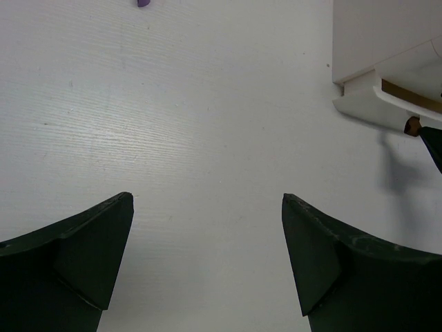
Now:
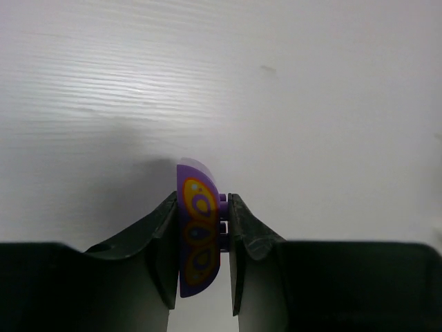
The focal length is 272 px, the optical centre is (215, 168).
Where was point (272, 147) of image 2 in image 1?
[232, 35]
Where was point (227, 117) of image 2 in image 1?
[210, 12]
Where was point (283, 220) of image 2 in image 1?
[237, 76]
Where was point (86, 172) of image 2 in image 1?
[139, 10]
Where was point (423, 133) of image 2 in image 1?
[320, 62]
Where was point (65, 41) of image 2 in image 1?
out of view
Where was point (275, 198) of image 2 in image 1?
[233, 62]
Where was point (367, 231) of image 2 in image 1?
[288, 106]
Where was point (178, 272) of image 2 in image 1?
on the gripper
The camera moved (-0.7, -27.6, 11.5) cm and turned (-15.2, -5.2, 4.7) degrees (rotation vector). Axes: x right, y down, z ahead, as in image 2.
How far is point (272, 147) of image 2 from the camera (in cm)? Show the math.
In image 1: (232, 35)
Lens distortion: small
Without the rotation = (232, 35) rotated by (15.2, 5.2, -4.7) degrees = (246, -75)
Parallax in y = -75 - 147 = -222 px
Pixels from centre = -75 - 168 = -243 px
Depth = (focal length * move down - pixels from centre * move ahead) / parallax = (272 * (-27.6) - (-243) * 11.5) / (-222) = (-7507.2 - (-2794.5)) / (-222) = -4712.7 / (-222) = 21.2 cm
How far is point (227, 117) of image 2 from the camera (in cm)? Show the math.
In image 1: (210, 12)
Lens distortion: small
Without the rotation = (210, 12) rotated by (15.2, 5.2, -4.7) degrees = (217, -104)
Parallax in y = -104 - 117 = -221 px
Pixels from centre = -104 - 168 = -272 px
Depth = (focal length * move down - pixels from centre * move ahead) / parallax = (272 * (-27.6) - (-272) * 11.5) / (-221) = (-7507.2 - (-3128)) / (-221) = -4379.2 / (-221) = 19.8 cm
